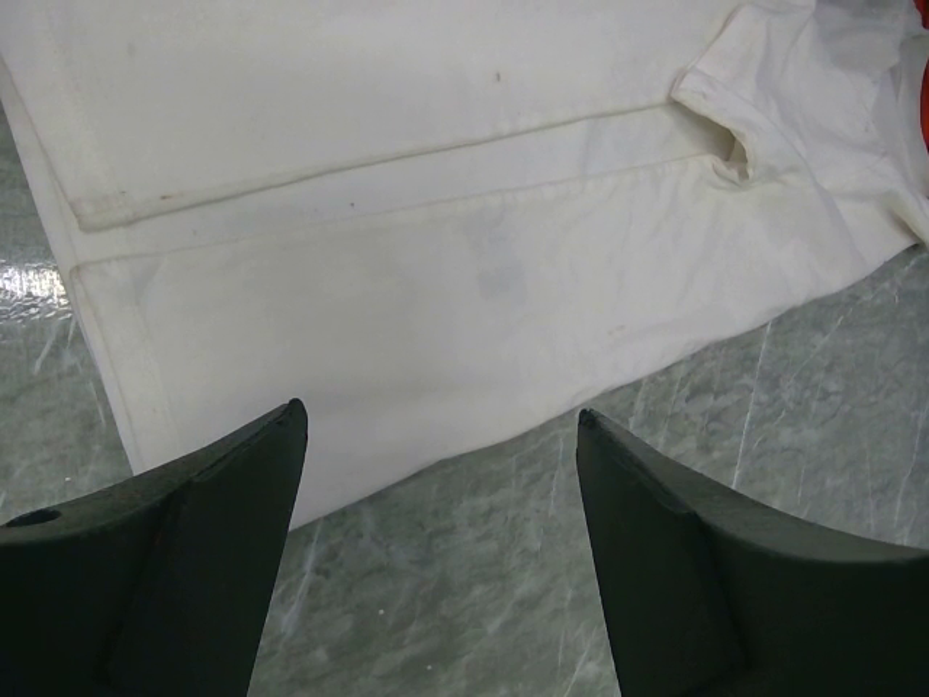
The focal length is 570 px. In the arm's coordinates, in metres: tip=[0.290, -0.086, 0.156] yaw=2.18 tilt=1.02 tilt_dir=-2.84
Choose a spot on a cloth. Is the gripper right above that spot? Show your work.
Cloth: at (408, 247)
Going straight down, the gripper lands at: (321, 402)
Error right in the picture: about 0.042 m
Error up in the picture: about 0.080 m
Picture right, in the arm's axes = (cos(yaw), sin(yaw)) = (cos(2.18), sin(2.18)) = (-0.572, 0.820)
Picture up, in the arm's axes = (-sin(yaw), cos(yaw)) = (-0.820, -0.572)
Move = error right * picture right + error up * picture up = 0.042 * (-0.572, 0.820) + 0.080 * (-0.820, -0.572) = (-0.090, -0.011) m
New position = tip + move = (0.290, -0.086) + (-0.090, -0.011) = (0.200, -0.097) m
Length of the move = sqrt((-0.090)^2 + (-0.011)^2) = 0.091 m
Lined up (within 0.02 m)? 0.091 >= 0.02, so no
